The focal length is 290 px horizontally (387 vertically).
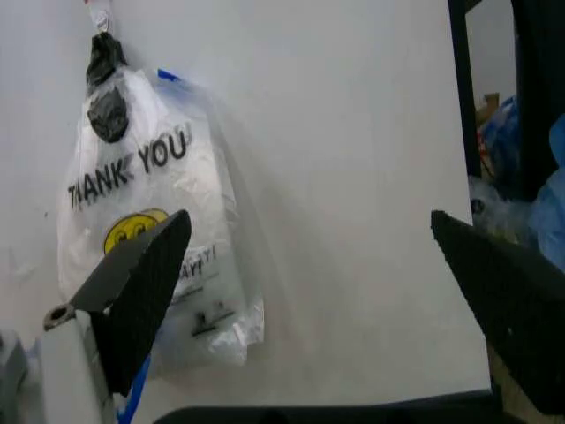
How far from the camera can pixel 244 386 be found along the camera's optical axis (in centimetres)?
54.0

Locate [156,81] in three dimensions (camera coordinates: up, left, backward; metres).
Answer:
(0.152, 0.186, -0.440)

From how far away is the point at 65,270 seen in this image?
1.584ft

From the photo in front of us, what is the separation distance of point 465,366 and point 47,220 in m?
0.787

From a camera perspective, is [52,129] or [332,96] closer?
[332,96]

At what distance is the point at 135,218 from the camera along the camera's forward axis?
448 mm

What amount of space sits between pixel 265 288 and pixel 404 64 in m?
0.340

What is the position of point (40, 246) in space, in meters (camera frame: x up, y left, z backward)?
(-0.050, 0.479, -0.575)

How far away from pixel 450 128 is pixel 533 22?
34.6 centimetres

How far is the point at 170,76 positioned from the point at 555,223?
641 millimetres

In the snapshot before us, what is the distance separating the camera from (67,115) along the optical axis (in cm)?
51.4

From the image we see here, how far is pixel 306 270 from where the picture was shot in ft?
1.582

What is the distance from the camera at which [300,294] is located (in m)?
0.490

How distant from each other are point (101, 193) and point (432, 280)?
536mm

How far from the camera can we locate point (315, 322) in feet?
1.622

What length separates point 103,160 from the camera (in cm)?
45.2

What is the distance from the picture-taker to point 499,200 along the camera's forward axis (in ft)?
1.832

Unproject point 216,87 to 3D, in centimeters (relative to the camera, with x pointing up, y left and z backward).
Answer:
(15.2, 9.8, -45.8)

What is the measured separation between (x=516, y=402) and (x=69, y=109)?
0.858m
